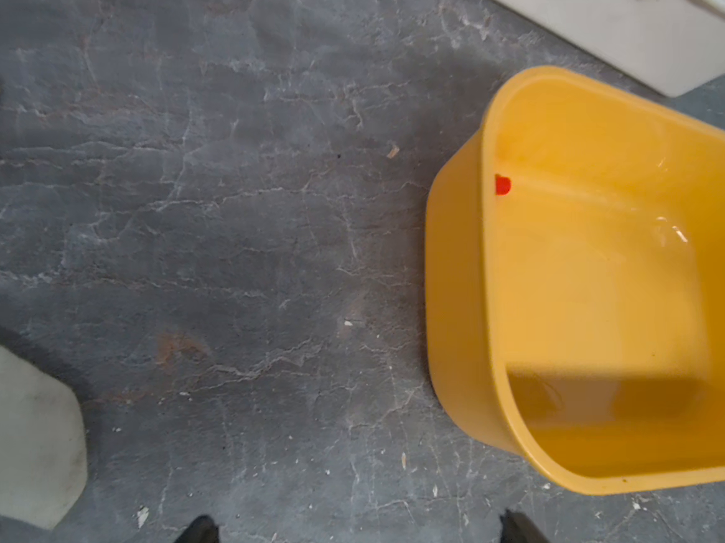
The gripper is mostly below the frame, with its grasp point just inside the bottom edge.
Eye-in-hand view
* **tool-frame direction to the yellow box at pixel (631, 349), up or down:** down
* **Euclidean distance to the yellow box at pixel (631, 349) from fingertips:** 24.5 cm
